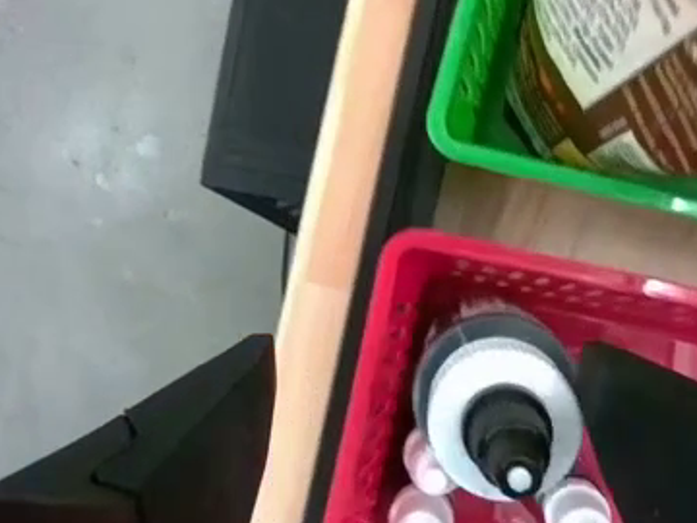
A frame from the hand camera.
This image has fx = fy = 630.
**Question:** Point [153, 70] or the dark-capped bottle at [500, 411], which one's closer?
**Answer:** The dark-capped bottle at [500, 411].

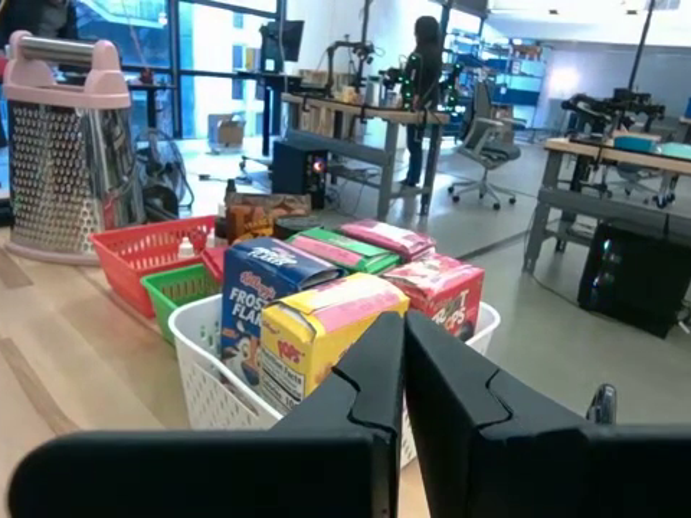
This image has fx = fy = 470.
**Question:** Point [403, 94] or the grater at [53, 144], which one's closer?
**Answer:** The grater at [53, 144].

